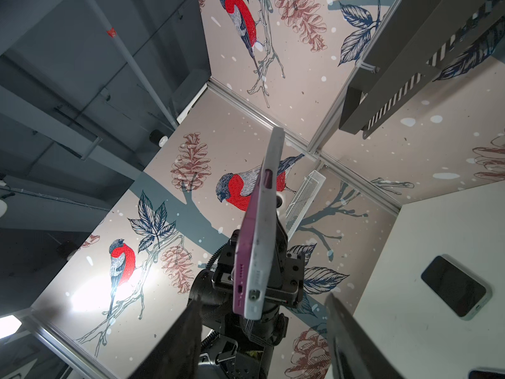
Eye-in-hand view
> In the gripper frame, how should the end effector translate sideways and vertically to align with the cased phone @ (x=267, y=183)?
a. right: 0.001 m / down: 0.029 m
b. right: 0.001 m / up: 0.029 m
b.
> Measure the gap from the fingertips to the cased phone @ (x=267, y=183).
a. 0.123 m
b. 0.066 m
b.
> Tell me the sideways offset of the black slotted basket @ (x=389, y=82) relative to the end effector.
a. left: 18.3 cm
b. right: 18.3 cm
b.
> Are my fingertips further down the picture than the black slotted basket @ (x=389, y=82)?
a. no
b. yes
b.
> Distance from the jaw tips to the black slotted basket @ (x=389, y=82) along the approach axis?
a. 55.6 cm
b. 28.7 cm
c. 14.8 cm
b.
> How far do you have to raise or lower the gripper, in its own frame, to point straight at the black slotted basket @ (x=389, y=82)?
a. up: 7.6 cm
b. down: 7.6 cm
a.
